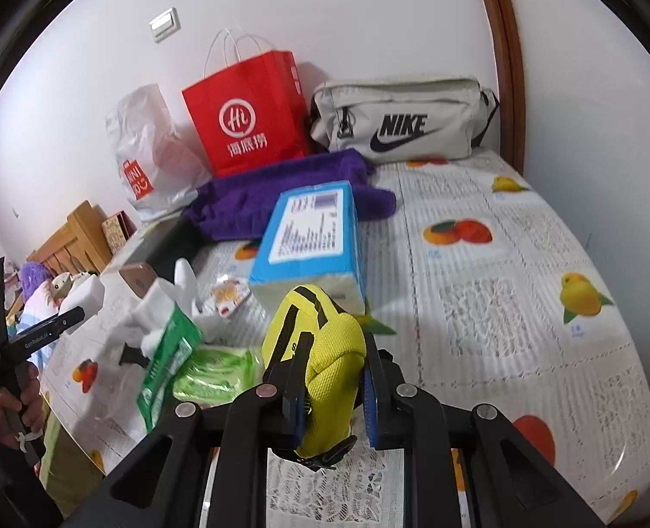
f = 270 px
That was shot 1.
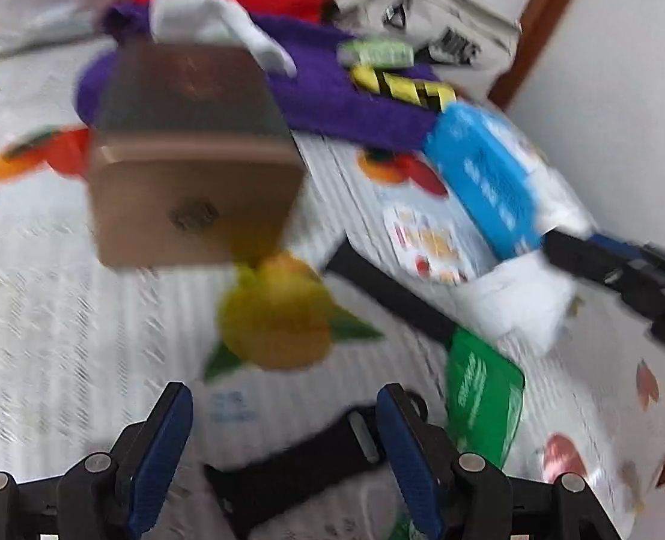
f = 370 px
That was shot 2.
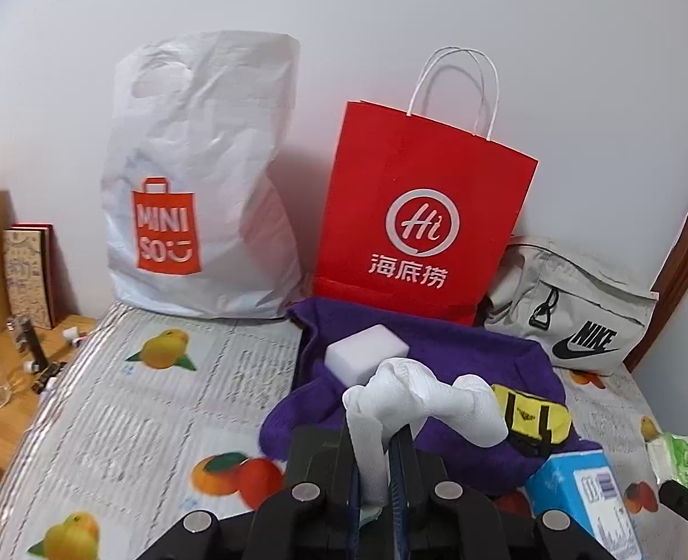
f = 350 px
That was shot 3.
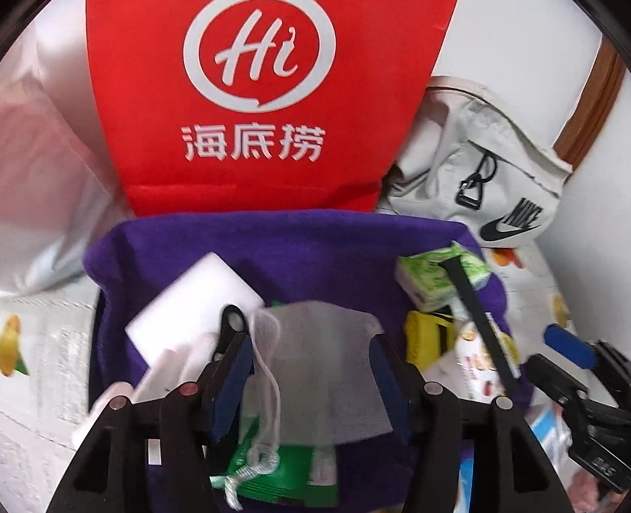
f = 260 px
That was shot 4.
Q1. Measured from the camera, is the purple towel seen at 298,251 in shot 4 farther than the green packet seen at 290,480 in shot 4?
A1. Yep

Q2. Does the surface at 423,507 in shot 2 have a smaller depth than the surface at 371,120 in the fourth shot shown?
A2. Yep

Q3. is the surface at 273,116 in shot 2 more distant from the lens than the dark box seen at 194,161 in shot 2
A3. Yep

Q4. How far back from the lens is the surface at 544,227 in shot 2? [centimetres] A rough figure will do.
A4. 22

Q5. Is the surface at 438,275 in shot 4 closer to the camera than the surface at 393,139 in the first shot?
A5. Yep

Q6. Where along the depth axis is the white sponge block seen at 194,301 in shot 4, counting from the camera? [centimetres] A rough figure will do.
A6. 13

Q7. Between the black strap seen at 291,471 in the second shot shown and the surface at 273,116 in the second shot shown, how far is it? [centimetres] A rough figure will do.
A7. 14

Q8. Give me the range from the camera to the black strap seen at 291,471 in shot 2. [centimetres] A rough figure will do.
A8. 12

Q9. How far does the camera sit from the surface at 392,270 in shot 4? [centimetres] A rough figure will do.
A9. 23

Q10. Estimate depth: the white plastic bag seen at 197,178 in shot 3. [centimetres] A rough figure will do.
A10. 30

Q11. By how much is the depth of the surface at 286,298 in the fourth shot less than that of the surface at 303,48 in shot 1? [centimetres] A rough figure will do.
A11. 27

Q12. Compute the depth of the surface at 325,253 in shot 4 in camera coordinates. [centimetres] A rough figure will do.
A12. 22

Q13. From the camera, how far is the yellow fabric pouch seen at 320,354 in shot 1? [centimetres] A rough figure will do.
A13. 9

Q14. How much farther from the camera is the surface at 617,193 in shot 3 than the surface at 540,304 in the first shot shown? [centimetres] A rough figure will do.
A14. 30

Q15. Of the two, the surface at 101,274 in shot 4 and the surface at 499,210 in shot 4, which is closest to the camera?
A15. surface at 101,274 in shot 4

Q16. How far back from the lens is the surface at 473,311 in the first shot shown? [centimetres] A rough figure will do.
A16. 20

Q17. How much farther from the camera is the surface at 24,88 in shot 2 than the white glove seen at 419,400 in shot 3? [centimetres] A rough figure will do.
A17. 8

